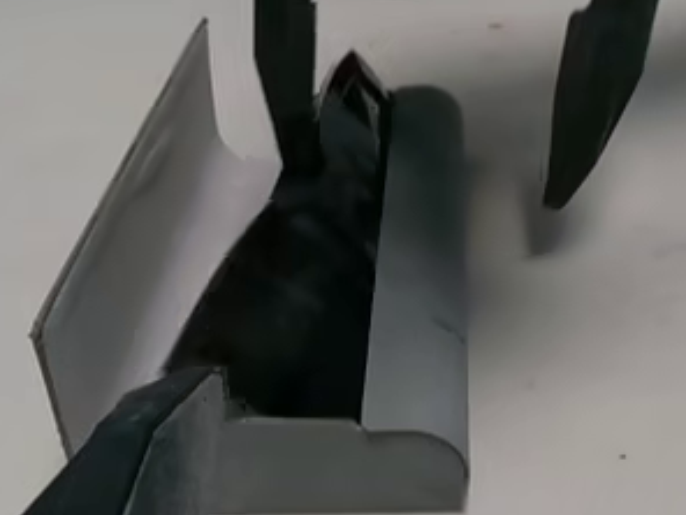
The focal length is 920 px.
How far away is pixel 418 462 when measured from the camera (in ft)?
0.607

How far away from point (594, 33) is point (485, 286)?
0.072 metres

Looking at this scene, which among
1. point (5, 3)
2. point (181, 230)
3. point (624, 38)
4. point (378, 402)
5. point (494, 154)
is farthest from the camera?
point (5, 3)

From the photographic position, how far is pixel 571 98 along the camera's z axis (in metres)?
0.234

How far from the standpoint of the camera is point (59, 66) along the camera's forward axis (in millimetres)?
415

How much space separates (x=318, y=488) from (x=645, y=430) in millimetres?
74

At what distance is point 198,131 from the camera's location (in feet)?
0.953

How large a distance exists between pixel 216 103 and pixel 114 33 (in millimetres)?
106

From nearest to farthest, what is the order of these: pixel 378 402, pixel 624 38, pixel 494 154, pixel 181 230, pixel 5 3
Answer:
pixel 378 402
pixel 624 38
pixel 181 230
pixel 494 154
pixel 5 3

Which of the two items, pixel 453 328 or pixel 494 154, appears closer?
pixel 453 328

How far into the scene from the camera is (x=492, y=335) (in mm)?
233

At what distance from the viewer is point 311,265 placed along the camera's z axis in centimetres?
22.0

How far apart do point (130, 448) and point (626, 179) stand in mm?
221

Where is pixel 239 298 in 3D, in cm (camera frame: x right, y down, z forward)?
(-2.4, 1.0, 21.5)

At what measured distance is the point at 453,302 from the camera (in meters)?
0.214

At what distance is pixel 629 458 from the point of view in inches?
7.62

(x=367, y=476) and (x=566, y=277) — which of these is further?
(x=566, y=277)

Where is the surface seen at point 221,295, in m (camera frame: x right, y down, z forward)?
(-0.028, 0.009, 0.217)

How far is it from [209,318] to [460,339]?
5.8cm

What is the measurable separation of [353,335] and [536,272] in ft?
0.226

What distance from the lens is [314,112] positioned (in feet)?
0.844

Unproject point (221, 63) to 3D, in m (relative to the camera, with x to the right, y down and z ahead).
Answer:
(-0.051, -0.082, 0.396)
